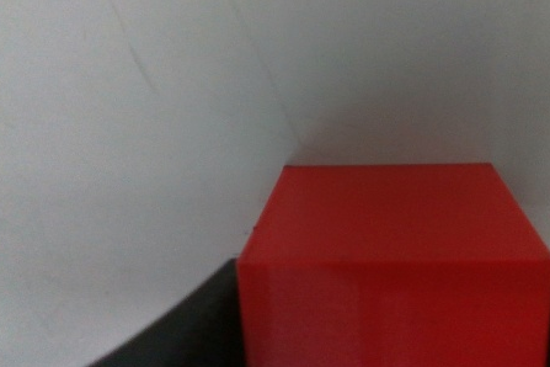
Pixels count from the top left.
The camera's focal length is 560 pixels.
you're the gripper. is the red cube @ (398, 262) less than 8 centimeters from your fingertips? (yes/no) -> yes
